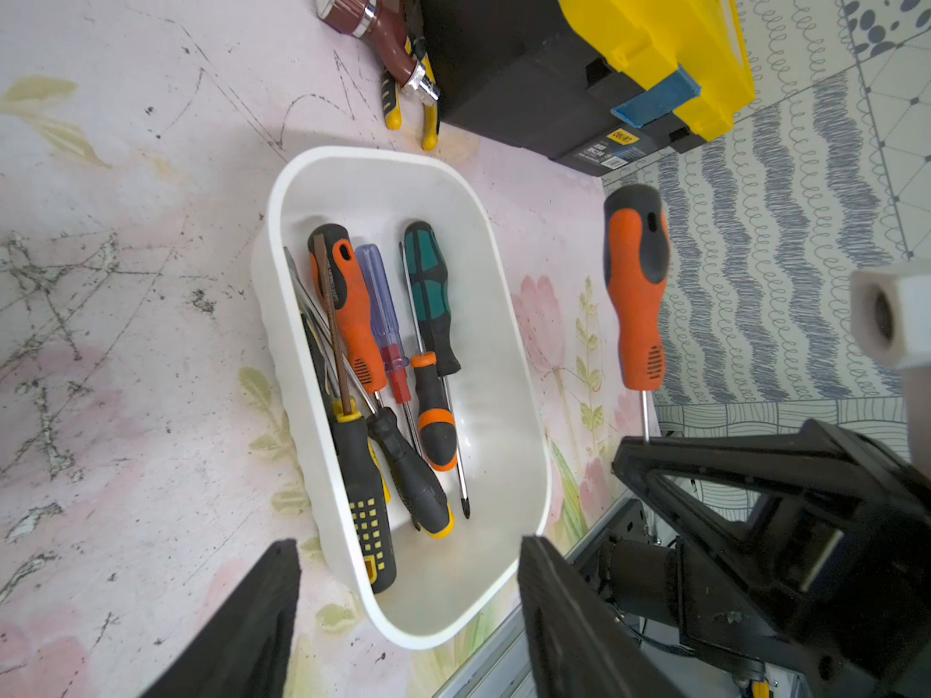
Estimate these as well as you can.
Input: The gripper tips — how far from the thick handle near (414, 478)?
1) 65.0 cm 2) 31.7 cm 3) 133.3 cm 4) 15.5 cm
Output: 4)
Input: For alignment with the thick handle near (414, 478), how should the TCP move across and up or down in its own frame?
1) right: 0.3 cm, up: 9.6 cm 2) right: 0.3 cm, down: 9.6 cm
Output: 2)
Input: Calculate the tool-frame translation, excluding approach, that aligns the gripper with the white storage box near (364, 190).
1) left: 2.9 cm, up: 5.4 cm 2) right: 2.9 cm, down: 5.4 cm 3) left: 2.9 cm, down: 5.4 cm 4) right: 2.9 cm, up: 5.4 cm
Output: 1)
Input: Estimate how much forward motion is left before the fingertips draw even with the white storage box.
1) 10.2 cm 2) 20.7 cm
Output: 2)
